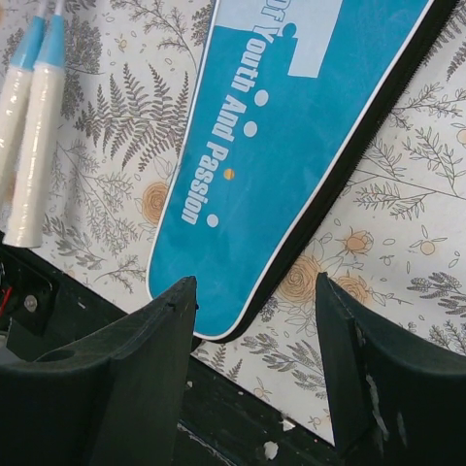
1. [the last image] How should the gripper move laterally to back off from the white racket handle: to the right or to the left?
right
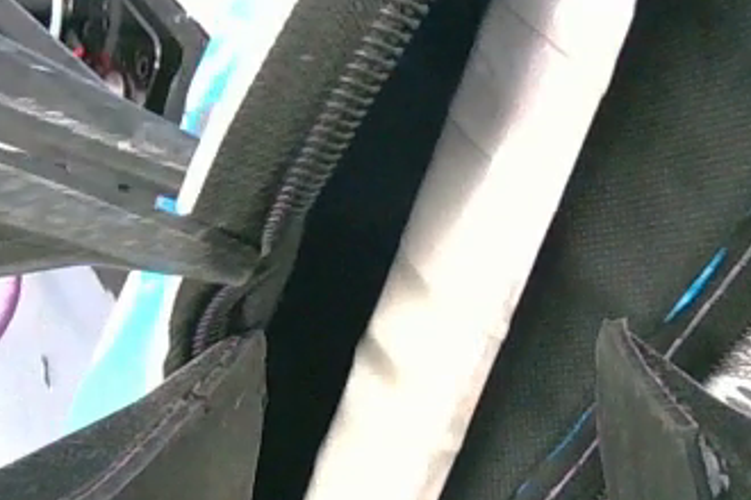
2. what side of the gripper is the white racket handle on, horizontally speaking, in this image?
right
